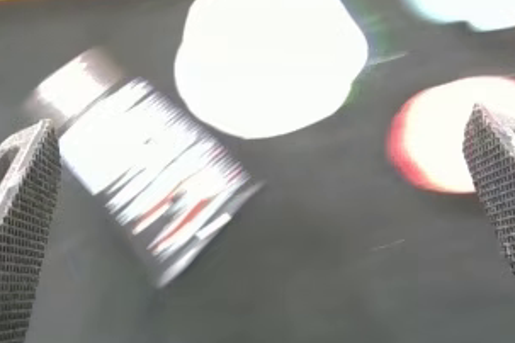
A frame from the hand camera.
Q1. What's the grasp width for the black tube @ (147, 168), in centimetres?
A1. 7.8

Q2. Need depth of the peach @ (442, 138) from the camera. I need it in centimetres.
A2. 32.5

